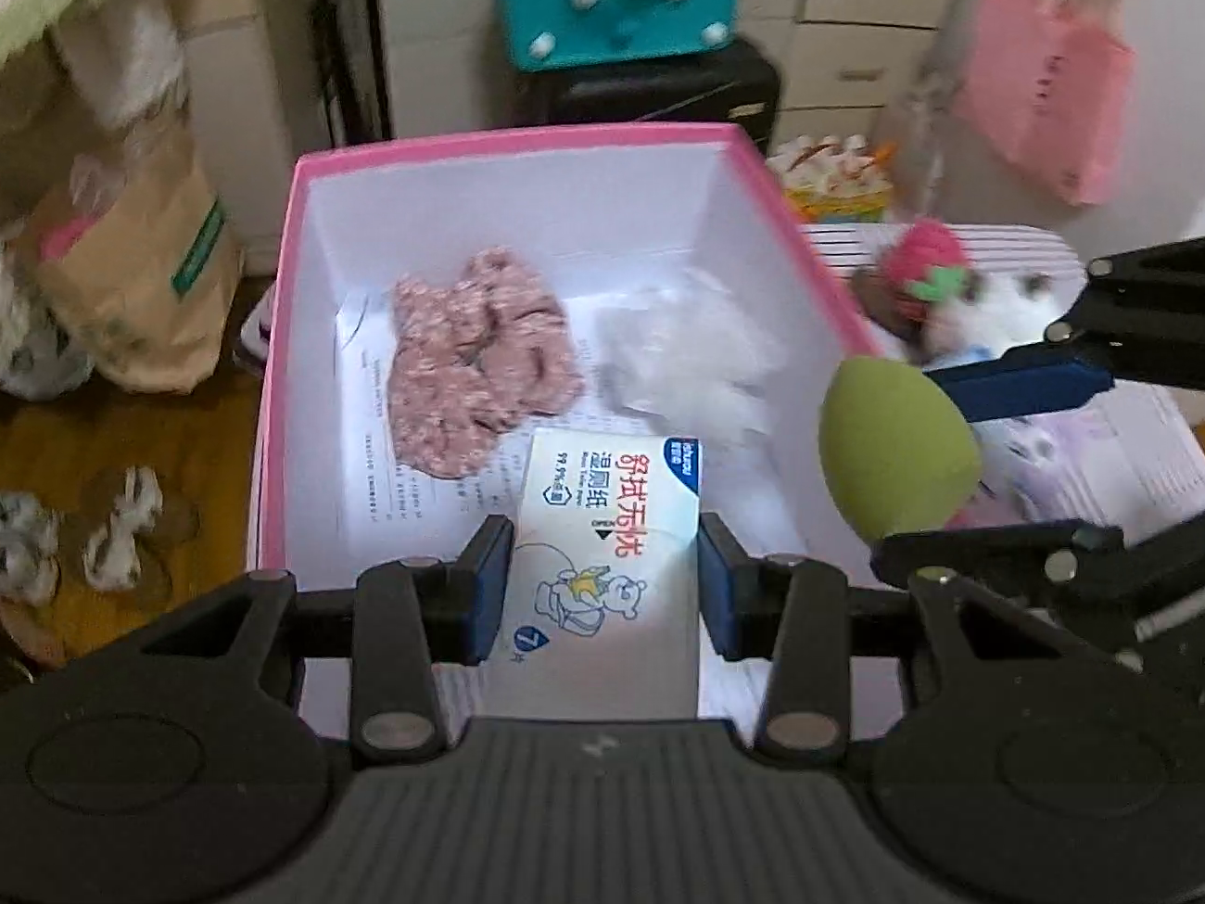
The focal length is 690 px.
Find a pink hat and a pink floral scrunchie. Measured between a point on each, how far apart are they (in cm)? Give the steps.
Pink hat: at (927, 251), depth ≈ 38.4 cm
Pink floral scrunchie: at (478, 363), depth ≈ 31.6 cm
Difference across the image ≈ 26.5 cm
Depth difference = 38.4 − 31.6 = 6.8 cm
Total distance = √(difference across the image² + depth difference²) = √(26.5² + 6.8²) = 27.4 cm
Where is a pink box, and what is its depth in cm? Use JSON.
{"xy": [497, 146], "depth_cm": 29.9}
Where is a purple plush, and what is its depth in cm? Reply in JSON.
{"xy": [1044, 465], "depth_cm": 29.5}
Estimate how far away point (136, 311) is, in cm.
78.5
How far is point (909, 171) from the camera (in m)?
1.219
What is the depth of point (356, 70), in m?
1.039
